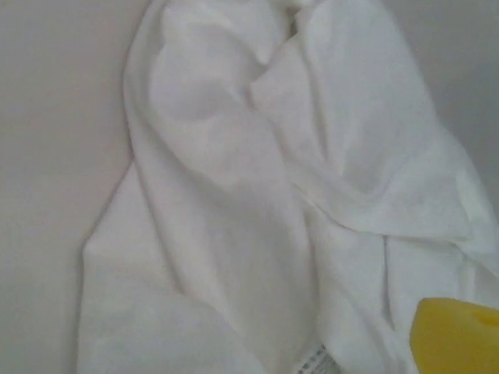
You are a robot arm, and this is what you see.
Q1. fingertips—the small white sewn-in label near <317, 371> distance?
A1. 184 millimetres.

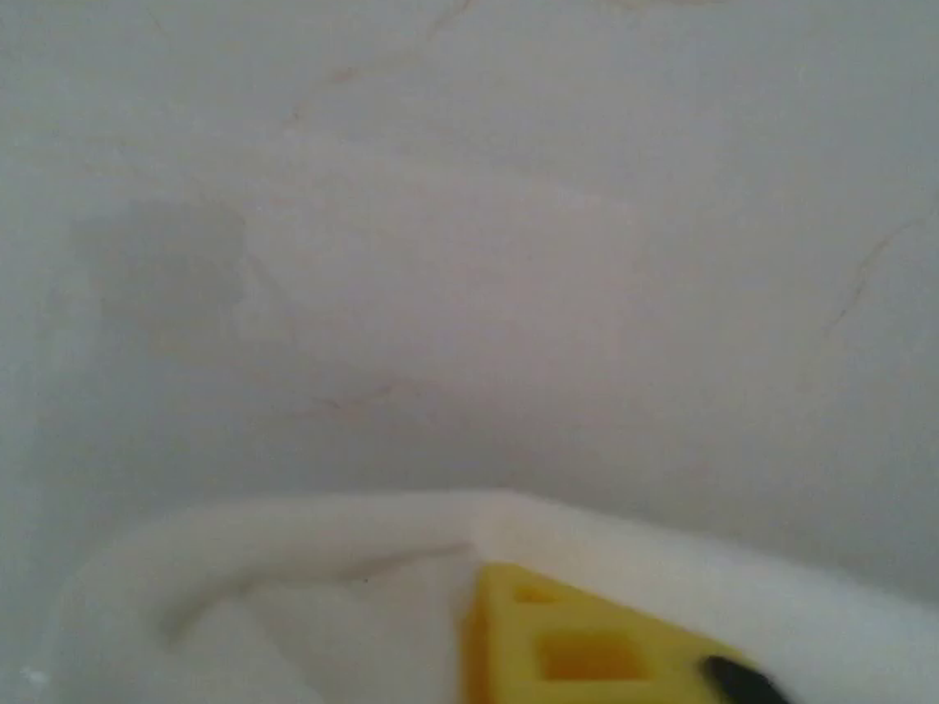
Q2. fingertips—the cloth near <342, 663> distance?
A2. 25 millimetres.

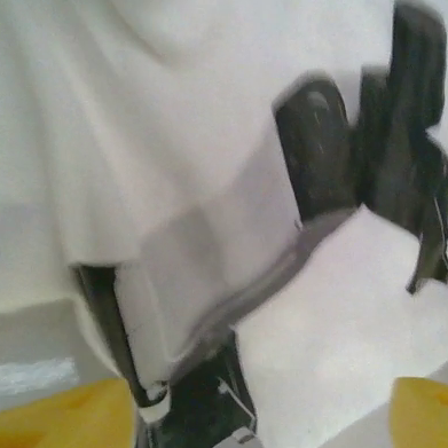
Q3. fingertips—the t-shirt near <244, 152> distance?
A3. 82 millimetres.

